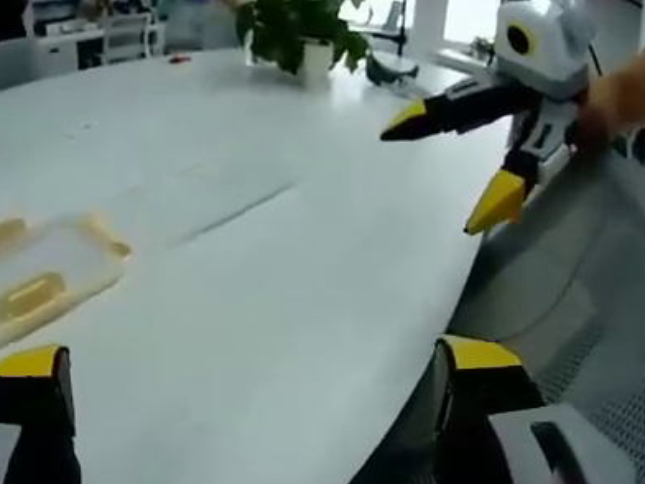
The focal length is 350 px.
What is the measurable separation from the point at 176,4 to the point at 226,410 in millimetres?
4153

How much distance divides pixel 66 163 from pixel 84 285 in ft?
0.839

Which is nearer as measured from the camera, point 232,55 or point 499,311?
point 499,311

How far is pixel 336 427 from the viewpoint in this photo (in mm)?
193

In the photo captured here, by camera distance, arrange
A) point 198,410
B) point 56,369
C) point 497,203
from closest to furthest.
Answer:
point 56,369 < point 198,410 < point 497,203

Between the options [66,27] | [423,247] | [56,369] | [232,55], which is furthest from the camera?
[66,27]

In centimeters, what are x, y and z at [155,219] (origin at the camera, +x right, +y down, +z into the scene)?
(-16.4, -1.9, 31.8)

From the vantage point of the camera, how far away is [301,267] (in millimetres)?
302

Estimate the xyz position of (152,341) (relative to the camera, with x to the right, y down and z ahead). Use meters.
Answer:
(-0.112, 0.072, 0.213)

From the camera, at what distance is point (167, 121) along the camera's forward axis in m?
0.532

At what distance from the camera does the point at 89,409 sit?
0.160 m

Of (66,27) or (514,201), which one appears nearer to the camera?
(514,201)

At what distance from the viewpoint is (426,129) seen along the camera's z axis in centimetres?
27.8

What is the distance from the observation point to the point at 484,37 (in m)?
4.160

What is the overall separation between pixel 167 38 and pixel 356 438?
11.277 ft

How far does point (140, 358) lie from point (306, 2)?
2.745 ft

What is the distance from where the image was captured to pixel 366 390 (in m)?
0.216

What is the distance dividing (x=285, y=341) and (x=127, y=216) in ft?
0.684

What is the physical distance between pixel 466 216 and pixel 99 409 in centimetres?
42.2

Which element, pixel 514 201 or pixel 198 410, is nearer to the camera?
pixel 198 410

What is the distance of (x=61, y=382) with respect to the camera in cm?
7.2

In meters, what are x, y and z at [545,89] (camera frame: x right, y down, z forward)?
(0.185, -0.107, 0.217)

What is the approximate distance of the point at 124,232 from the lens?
29.3 cm
